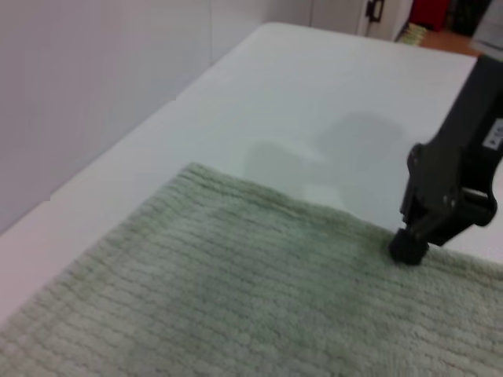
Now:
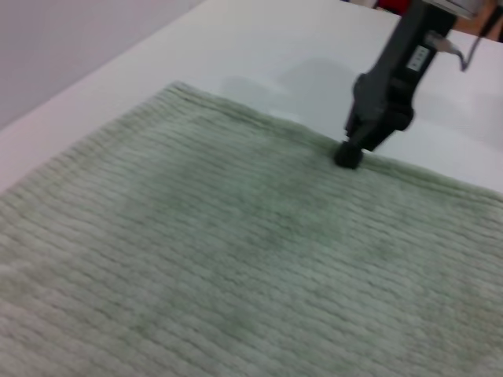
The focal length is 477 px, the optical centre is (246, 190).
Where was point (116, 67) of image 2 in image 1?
[125, 147]
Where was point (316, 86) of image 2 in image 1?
[357, 150]
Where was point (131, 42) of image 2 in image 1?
[141, 114]
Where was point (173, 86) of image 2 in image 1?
[188, 169]
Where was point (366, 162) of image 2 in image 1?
[433, 259]
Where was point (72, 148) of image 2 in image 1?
[67, 272]
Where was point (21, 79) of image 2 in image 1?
[9, 185]
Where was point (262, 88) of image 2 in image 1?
[294, 159]
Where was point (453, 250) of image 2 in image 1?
out of view
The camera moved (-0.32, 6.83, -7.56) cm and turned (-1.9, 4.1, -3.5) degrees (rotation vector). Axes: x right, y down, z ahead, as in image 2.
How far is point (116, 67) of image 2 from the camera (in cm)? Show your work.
Match in image 1: (125, 147)
Lens distortion: small
Corrected for the turn = (125, 147) rotated by (1.9, -4.1, 3.5) degrees = (91, 121)
Shift in y = 121 - 67 = 54 px
Pixels from centre = 121 - 190 = -69 px
Depth = (focal length * move down - pixels from centre * move ahead) / shift = (477 * 6.83 - (-69) * (-7.56)) / 54 = (3257.91 - 521.64) / 54 = 2736.27 / 54 = 50.7 cm
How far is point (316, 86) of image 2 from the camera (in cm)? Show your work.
Match in image 1: (357, 150)
Lens distortion: small
Corrected for the turn = (357, 150) rotated by (1.9, -4.1, 3.5) degrees = (325, 140)
Shift in y = 140 - 86 = 54 px
Pixels from centre = 140 - 190 = -50 px
Depth = (focal length * move down - pixels from centre * move ahead) / shift = (477 * 6.83 - (-50) * (-7.56)) / 54 = (3257.91 - 378) / 54 = 2879.91 / 54 = 53.3 cm
